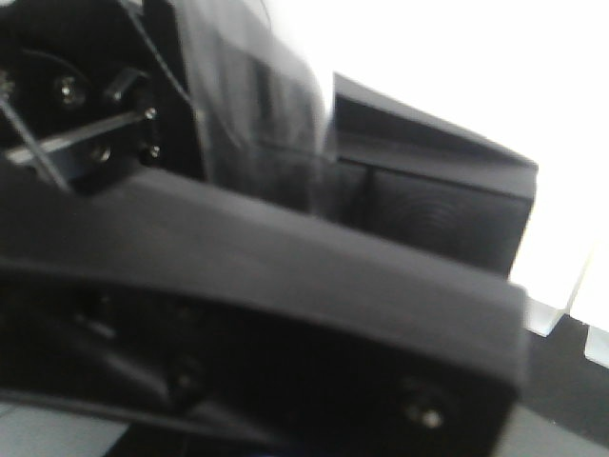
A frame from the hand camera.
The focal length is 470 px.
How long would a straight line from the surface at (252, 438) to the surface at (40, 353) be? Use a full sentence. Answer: The vector from the surface at (252, 438) to the surface at (40, 353) has a length of 3 cm.
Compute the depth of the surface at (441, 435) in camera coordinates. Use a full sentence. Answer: In this image, the depth of the surface at (441, 435) is roughly 5 cm.
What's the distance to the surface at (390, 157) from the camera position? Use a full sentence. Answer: From the lens, the surface at (390, 157) is about 11 cm away.
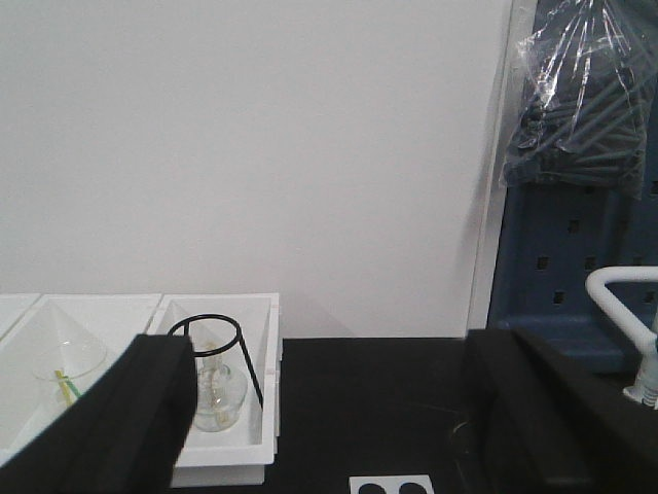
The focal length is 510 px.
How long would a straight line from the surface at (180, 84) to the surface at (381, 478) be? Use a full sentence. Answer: The vector from the surface at (180, 84) to the surface at (381, 478) has a length of 51 cm.
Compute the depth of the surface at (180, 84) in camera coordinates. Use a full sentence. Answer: In this image, the depth of the surface at (180, 84) is roughly 65 cm.
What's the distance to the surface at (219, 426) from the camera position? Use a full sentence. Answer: From the lens, the surface at (219, 426) is about 60 cm away.
